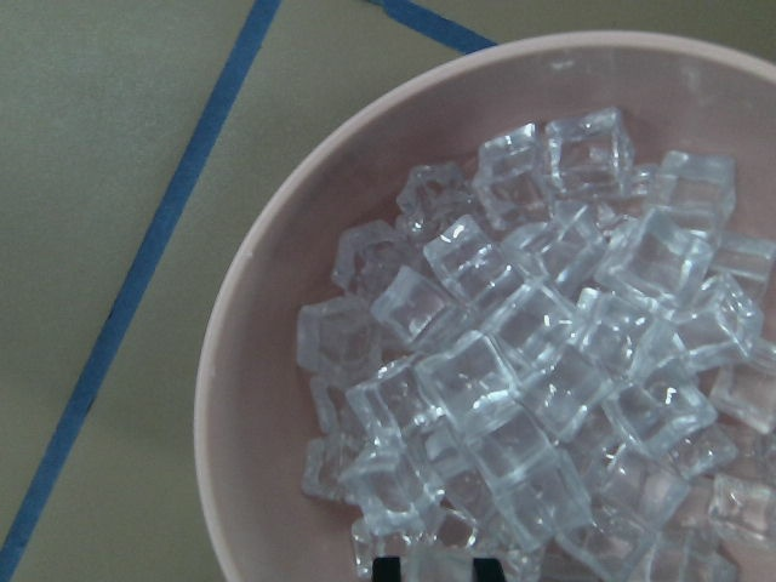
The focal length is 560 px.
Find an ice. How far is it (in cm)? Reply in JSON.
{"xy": [588, 146], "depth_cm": 17.6}
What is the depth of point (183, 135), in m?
0.237
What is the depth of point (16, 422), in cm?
25.1
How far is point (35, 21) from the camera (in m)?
0.238
